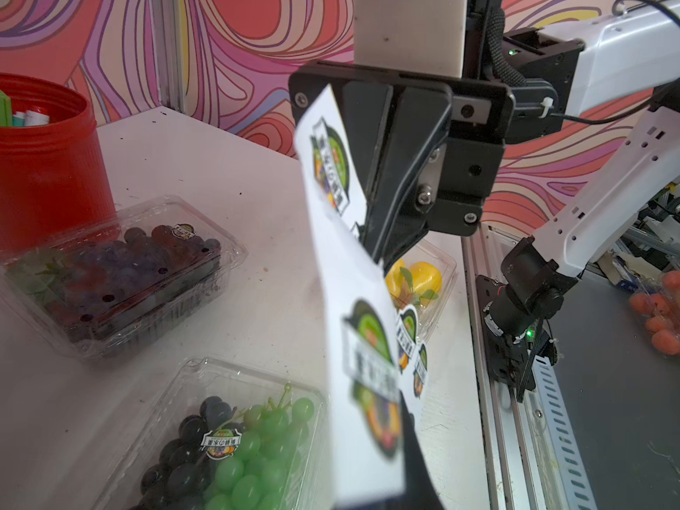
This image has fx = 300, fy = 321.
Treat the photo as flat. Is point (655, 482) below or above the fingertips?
Point (655, 482) appears below the fingertips in the photo.
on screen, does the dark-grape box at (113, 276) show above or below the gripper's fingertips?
In the shot, the dark-grape box at (113, 276) is above the gripper's fingertips.
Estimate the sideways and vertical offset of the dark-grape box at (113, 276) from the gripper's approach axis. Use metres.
Shift 0.250 metres to the left and 0.065 metres down.
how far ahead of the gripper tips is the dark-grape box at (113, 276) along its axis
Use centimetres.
Looks like 16.8 centimetres.
